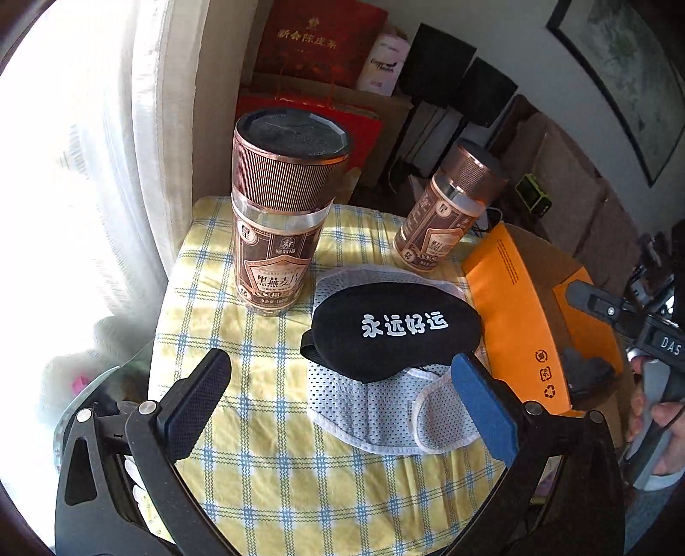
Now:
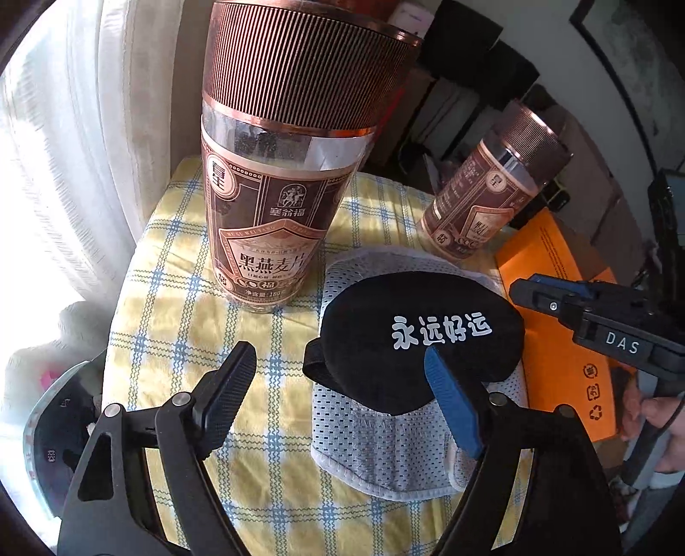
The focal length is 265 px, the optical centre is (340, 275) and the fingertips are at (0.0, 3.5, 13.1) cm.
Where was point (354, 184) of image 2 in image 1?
[338, 216]
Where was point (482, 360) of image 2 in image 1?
[441, 347]
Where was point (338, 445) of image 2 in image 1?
[325, 404]
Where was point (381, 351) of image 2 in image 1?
[355, 339]
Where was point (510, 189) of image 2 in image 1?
[455, 214]
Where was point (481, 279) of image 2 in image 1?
[444, 286]
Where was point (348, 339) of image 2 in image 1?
[332, 331]
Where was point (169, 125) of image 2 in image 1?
[191, 175]
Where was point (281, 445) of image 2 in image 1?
[286, 408]
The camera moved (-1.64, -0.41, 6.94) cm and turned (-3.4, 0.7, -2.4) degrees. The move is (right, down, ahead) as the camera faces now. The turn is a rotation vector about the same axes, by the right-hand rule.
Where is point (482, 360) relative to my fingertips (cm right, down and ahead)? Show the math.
In image 1: (441, 347)
Lens distortion: too large to triangulate
Depth by eye ~ 16.8 cm
Right of the camera ~ 10.5 cm
Down from the camera ~ 6.3 cm
From the fingertips = (right, down, depth) - fingertips = (10.5, 6.3, 16.8) - (0.0, 3.5, 13.1) = (10.5, 2.8, 3.7) cm
Is that point where the fingertips would close? no
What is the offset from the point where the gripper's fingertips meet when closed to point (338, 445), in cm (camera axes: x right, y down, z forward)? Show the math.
In image 1: (325, 404)
Lens distortion: too large to triangulate
Depth by eye ~ 12.0 cm
Right of the camera ~ -0.1 cm
Down from the camera ~ 9.0 cm
From the fingertips = (right, down, depth) - fingertips = (-0.1, 9.0, 12.0) - (0.0, 3.5, 13.1) = (-0.1, 5.5, -1.1) cm
Is that point where the fingertips would close? no
